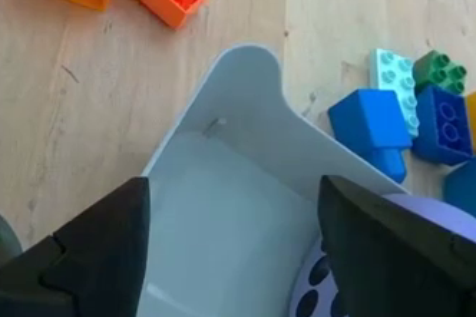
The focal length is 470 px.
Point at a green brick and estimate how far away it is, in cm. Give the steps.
Location: (436, 71)
Endpoints: (413, 71), (466, 73)
Size in the image = √((466 − 413)² + (73 − 71)²) = 53 px
True size ≈ 4.0 cm
Distance = focal length × true size ÷ size in the image = 470 × 4.0 ÷ 53 = 35.5 cm
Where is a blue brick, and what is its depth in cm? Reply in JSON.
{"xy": [442, 145], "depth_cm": 30.3}
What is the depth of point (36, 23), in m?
0.26
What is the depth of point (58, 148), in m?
0.23
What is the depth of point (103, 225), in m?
0.08
